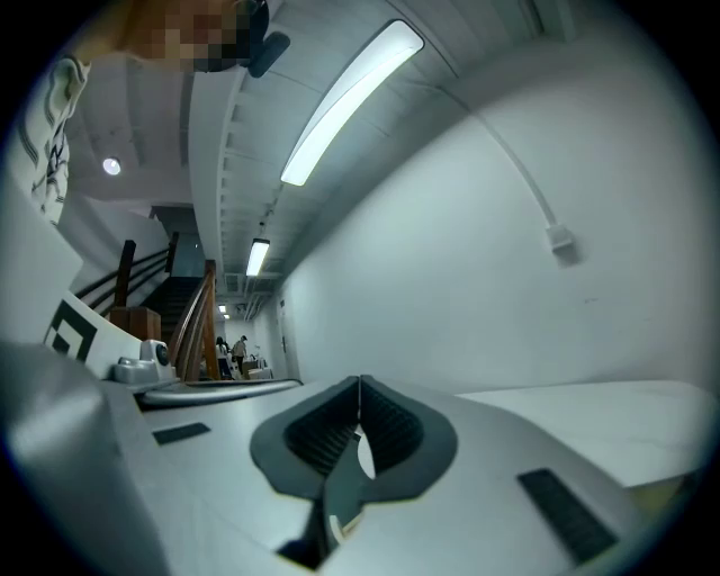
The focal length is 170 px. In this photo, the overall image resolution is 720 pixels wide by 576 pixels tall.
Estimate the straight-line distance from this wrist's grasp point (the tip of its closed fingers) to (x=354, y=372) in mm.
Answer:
1467

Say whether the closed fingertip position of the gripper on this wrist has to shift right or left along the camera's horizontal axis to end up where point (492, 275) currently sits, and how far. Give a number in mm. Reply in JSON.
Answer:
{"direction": "right", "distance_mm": 587}

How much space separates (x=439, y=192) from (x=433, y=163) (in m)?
0.216

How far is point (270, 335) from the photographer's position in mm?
4249

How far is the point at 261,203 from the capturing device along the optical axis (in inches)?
64.45

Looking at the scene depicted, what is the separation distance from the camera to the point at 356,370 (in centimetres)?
139.0

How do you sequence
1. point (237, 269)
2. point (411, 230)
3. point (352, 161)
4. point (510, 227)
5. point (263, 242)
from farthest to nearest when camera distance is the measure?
point (237, 269), point (263, 242), point (352, 161), point (411, 230), point (510, 227)

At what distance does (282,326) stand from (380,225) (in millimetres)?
2903

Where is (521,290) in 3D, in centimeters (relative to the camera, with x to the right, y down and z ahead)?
(66.2, 1.2, 55.7)

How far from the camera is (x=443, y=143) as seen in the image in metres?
0.786

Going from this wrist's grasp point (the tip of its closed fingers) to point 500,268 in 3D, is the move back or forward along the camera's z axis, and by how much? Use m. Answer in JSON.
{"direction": "forward", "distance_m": 0.521}

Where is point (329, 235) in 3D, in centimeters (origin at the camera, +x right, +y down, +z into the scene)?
(-36.6, -56.5, 177.3)

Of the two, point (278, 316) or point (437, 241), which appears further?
point (278, 316)

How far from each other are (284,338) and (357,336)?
2.380 m

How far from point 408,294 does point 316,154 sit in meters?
1.071

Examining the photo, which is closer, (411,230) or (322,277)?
(411,230)

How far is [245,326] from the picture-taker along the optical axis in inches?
200.05

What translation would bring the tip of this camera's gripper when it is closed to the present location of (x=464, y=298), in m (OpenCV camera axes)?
(0.498, 0.000, 0.647)

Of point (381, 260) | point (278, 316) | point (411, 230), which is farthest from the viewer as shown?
point (278, 316)

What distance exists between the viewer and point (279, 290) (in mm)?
3366

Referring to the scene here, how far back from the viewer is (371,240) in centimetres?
126.3

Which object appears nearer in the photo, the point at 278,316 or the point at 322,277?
the point at 322,277

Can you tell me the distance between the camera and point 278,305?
11.252 ft

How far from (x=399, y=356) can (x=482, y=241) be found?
0.812m

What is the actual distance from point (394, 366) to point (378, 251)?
0.806 metres

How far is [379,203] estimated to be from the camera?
120.4 centimetres

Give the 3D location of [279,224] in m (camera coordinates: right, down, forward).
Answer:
(-1.120, -0.853, 2.071)
